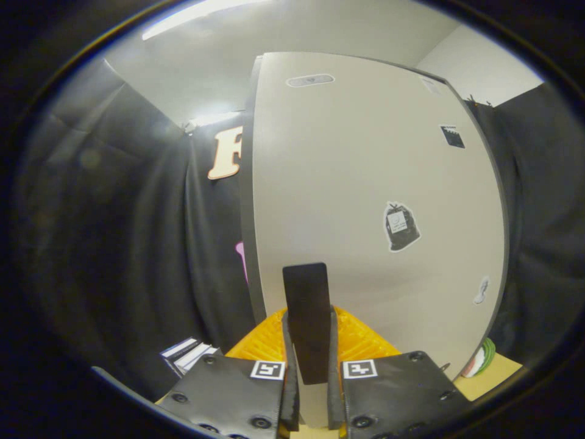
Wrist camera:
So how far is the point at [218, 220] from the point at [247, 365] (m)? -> Approx. 0.763m.
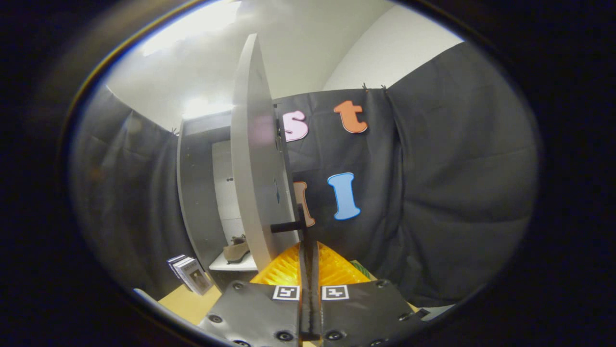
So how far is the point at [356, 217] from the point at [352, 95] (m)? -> Approx. 0.920m.
